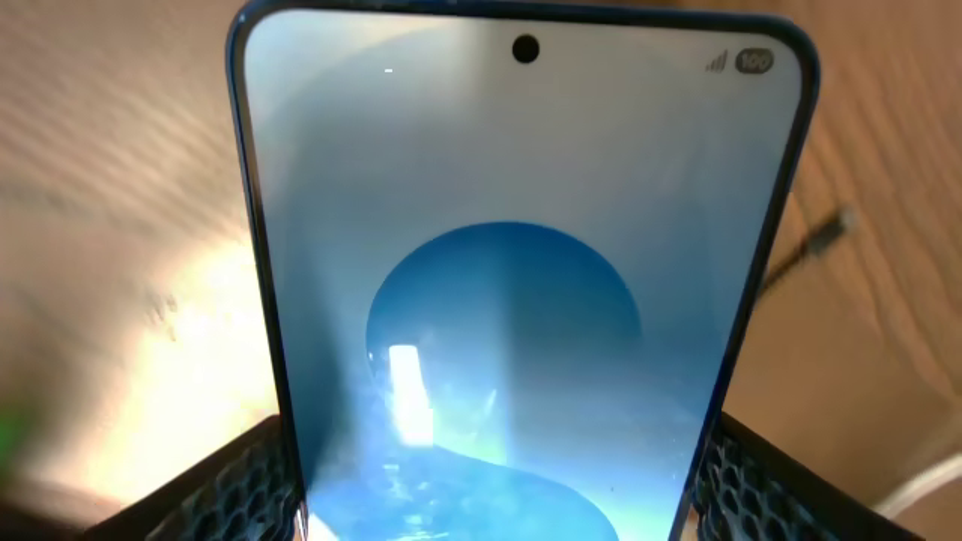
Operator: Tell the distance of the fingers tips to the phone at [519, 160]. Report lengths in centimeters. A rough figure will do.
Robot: Approximately 6 centimeters.
